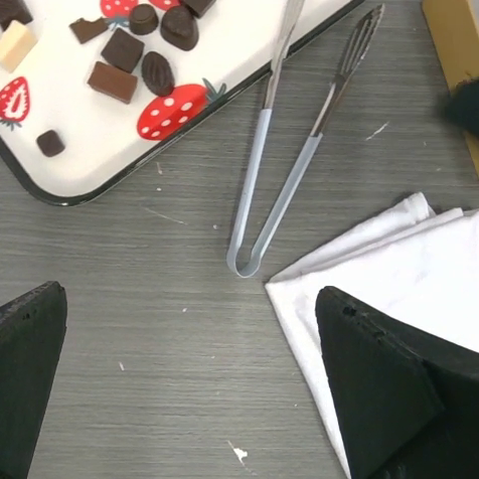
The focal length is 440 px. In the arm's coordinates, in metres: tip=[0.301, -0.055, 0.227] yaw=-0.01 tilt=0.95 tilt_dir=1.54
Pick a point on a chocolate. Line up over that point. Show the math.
Chocolate: at (113, 82)
Where the gripper would land: (186, 281)
Offset right in the image: about -0.060 m
Offset up in the image: about 0.159 m
Image right, in the arm's axes = (cos(yaw), sin(yaw)) = (cos(-0.01), sin(-0.01)) = (1.000, -0.010)
Image up, in the arm's axes = (-sin(yaw), cos(yaw)) = (0.010, 1.000)
Move = offset right * image right + offset up * image up = -0.060 * (1.000, -0.010) + 0.159 * (0.010, 1.000) = (-0.058, 0.160) m
Goal = tip + move = (0.301, -0.055) + (-0.058, 0.160) = (0.243, 0.105) m
Distance to move = sqrt((-0.058)^2 + 0.160^2) = 0.170 m
Already lined up (within 0.02 m)? 0.170 >= 0.02, so no
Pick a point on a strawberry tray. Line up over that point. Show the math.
Strawberry tray: at (35, 101)
Where the gripper would land: (186, 281)
Offset right in the image: about -0.128 m
Offset up in the image: about 0.150 m
Image right, in the arm's axes = (cos(yaw), sin(yaw)) = (cos(-0.01), sin(-0.01)) = (1.000, -0.010)
Image up, in the arm's axes = (-sin(yaw), cos(yaw)) = (0.010, 1.000)
Move = offset right * image right + offset up * image up = -0.128 * (1.000, -0.010) + 0.150 * (0.010, 1.000) = (-0.127, 0.151) m
Goal = tip + move = (0.301, -0.055) + (-0.127, 0.151) = (0.174, 0.096) m
Distance to move = sqrt((-0.127)^2 + 0.151^2) = 0.197 m
Already lined up (within 0.02 m)? 0.197 >= 0.02, so no
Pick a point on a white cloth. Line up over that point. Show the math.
White cloth: at (418, 262)
Where the gripper would land: (186, 281)
Offset right in the image: about 0.183 m
Offset up in the image: about 0.017 m
Image right, in the arm's axes = (cos(yaw), sin(yaw)) = (cos(-0.01), sin(-0.01)) = (1.000, -0.010)
Image up, in the arm's axes = (-sin(yaw), cos(yaw)) = (0.010, 1.000)
Move = offset right * image right + offset up * image up = 0.183 * (1.000, -0.010) + 0.017 * (0.010, 1.000) = (0.183, 0.015) m
Goal = tip + move = (0.301, -0.055) + (0.183, 0.015) = (0.484, -0.040) m
Distance to move = sqrt(0.183^2 + 0.015^2) = 0.184 m
Already lined up (within 0.02 m)? 0.184 >= 0.02, so no
